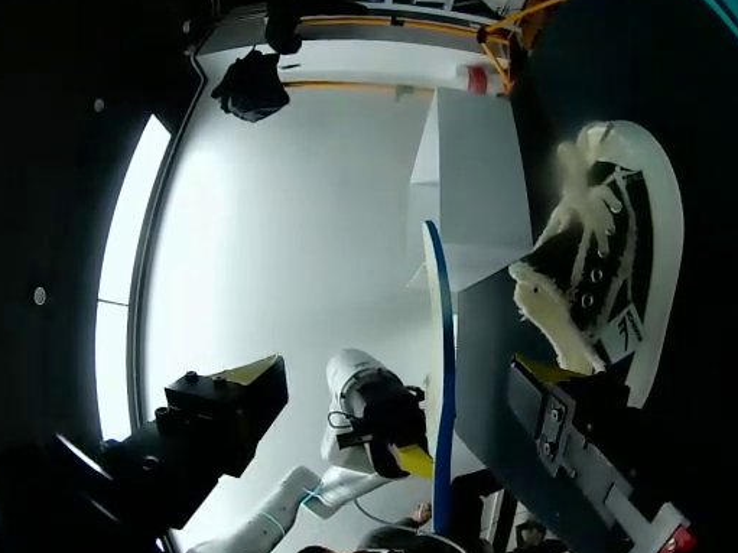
Is it the shoe at (618, 251) or the surface at (563, 94) that's closer to the camera?
A. the shoe at (618, 251) B. the surface at (563, 94)
Answer:
A
Tell me how far into the scene the surface at (491, 20) sits, measured from the camera.
A. 529.5 centimetres B. 149.7 centimetres C. 79.6 centimetres D. 281.5 centimetres
Answer:
B
How far back from the lens is the surface at (592, 155)?
A. 16.8 centimetres B. 24.1 centimetres
Answer:
A
Find the distance between the surface at (288, 238) and the camera.
A. 165.8 centimetres B. 111.3 centimetres
Answer:
A
